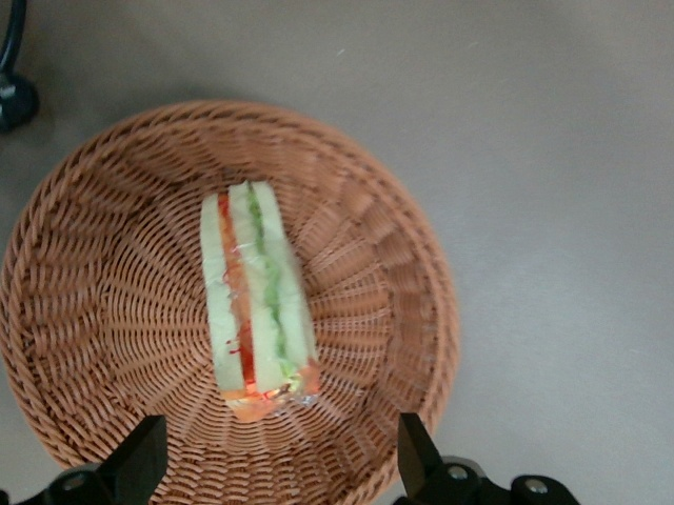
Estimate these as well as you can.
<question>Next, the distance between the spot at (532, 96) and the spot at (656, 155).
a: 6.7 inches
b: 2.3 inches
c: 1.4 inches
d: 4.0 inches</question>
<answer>d</answer>
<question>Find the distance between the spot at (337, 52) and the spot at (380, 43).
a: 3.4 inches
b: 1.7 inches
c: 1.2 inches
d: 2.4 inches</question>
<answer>c</answer>
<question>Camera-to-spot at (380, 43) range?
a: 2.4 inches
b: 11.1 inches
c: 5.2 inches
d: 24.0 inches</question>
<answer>b</answer>
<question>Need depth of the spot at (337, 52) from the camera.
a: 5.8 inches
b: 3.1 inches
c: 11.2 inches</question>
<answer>c</answer>
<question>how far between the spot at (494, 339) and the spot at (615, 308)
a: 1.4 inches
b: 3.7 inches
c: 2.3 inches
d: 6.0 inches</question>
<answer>b</answer>
